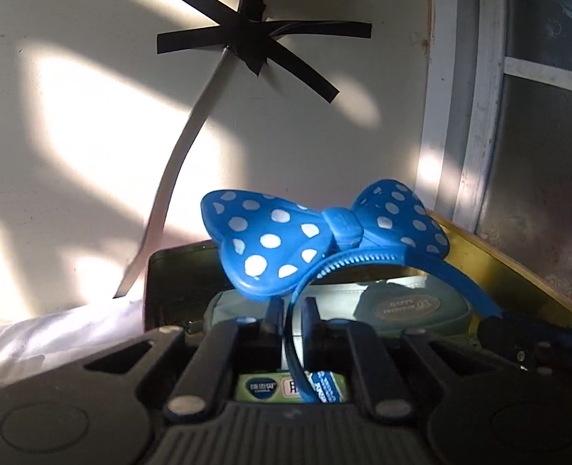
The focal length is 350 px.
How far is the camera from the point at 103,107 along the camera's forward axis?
26.4 cm

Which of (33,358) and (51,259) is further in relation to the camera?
(51,259)

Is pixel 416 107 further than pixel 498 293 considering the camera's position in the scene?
Yes

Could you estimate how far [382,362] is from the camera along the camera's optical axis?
77 millimetres

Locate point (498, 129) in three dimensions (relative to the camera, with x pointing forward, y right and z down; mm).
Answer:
(383, 279, -134)

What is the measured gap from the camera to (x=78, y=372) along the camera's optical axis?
0.064 m

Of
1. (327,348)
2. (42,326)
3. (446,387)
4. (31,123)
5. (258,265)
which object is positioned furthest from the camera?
(42,326)

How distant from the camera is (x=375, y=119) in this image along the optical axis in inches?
15.73

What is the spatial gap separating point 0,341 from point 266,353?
34.6 cm

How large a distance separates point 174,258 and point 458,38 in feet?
1.363

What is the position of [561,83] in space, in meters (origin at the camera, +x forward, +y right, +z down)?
(0.279, 0.315, -0.168)

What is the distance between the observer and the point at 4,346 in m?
0.255

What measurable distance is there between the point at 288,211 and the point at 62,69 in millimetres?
240

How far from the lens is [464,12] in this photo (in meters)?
0.333

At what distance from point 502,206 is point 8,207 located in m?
0.577

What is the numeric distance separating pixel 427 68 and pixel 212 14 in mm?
290

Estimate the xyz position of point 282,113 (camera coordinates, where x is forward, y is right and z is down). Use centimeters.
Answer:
(34.4, -0.4, -12.2)

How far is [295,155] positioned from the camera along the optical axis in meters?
0.374

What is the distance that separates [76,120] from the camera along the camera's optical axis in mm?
257

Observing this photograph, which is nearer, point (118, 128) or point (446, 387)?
point (446, 387)

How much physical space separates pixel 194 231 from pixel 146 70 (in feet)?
0.556

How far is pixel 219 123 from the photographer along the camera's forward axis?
1.051 ft

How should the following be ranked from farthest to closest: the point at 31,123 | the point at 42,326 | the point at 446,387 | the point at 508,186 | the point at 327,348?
the point at 508,186 → the point at 42,326 → the point at 31,123 → the point at 327,348 → the point at 446,387
